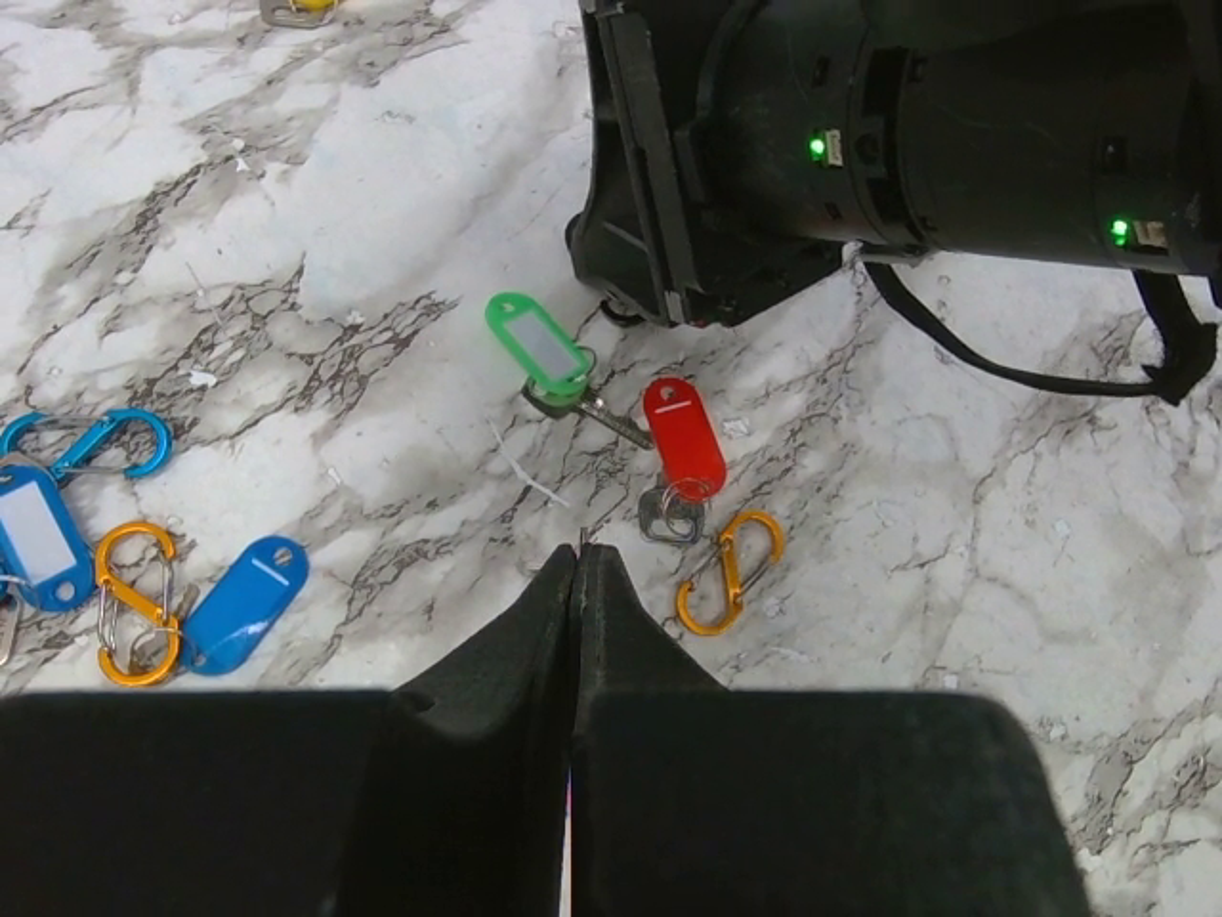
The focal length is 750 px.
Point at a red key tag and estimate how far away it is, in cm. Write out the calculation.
Pixel: (684, 438)
Edge pixels: (663, 379), (706, 500)
Size in pixels = sqrt((706 - 663)^2 + (500 - 379)^2) = 128 px
True size: about 4.9 cm
Depth = focal length * true size / size in pixels = 750 * 4.9 / 128 = 28.7 cm
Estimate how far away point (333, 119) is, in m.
0.291
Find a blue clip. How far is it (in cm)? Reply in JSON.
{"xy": [100, 428], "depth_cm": 24.3}
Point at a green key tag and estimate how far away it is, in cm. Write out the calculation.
Pixel: (537, 342)
Edge pixels: (491, 299), (582, 391)
Size in pixels = sqrt((582 - 491)^2 + (391 - 299)^2) = 129 px
True size: about 5.0 cm
Depth = focal length * true size / size in pixels = 750 * 5.0 / 129 = 29.1 cm
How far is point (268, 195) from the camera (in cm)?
27.8
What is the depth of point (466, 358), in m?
0.276
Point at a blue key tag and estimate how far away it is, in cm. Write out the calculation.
Pixel: (222, 631)
Edge pixels: (216, 583), (270, 628)
Size in pixels = sqrt((270 - 216)^2 + (628 - 583)^2) = 70 px
True size: about 2.3 cm
Depth = focal length * true size / size in pixels = 750 * 2.3 / 70 = 24.6 cm
